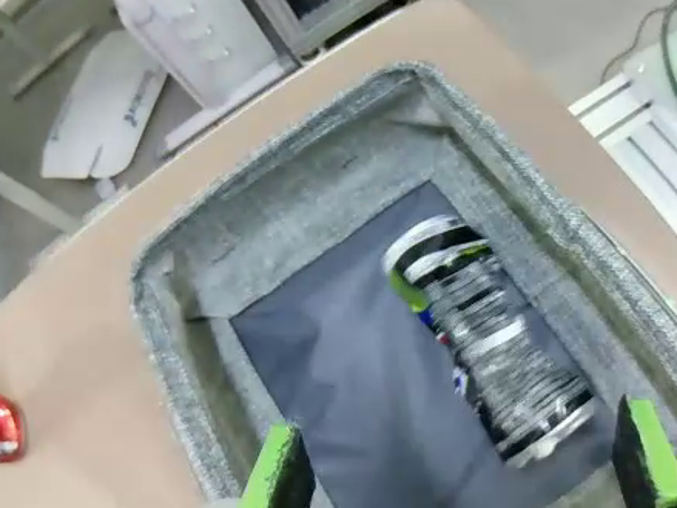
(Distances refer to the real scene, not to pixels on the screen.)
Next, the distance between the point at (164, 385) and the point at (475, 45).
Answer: roughly 12.5 in
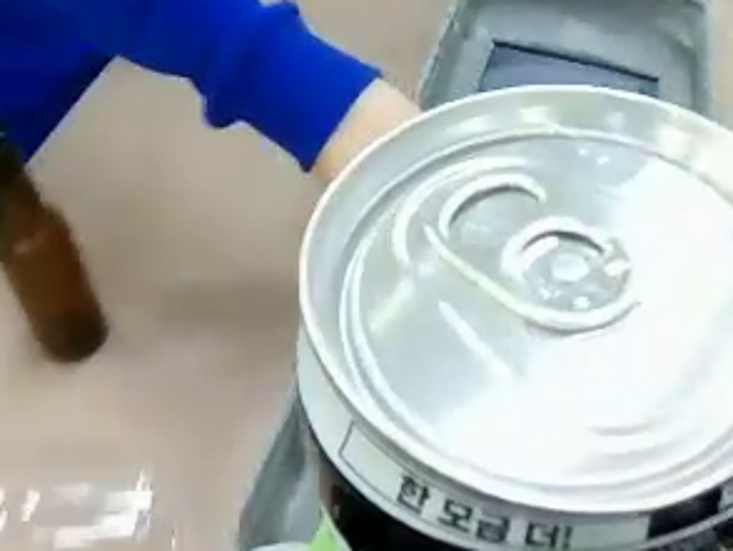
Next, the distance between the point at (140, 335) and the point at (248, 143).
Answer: roughly 8.1 in
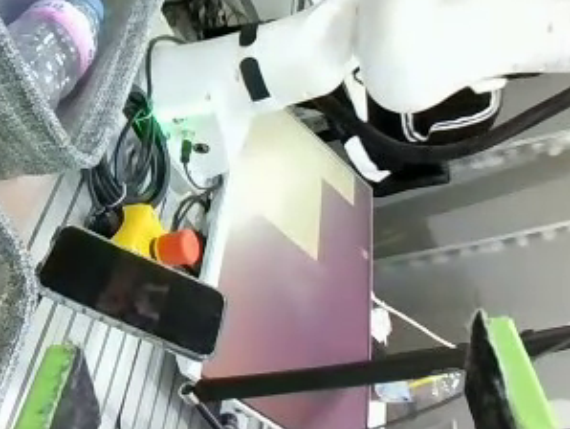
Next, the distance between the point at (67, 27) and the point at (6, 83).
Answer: roughly 4.3 in
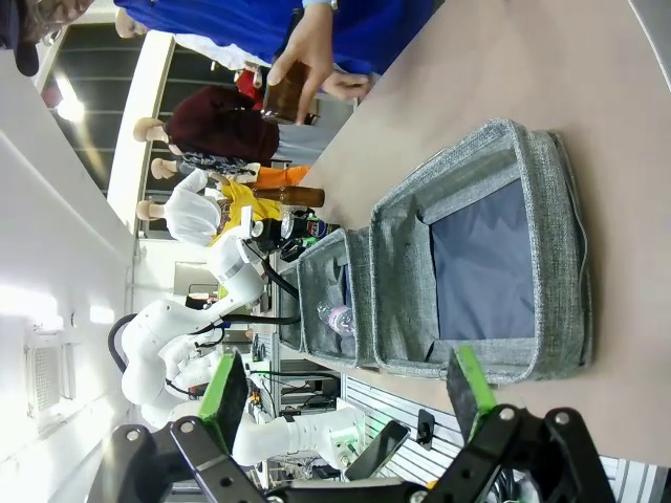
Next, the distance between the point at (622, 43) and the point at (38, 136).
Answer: roughly 129.4 in
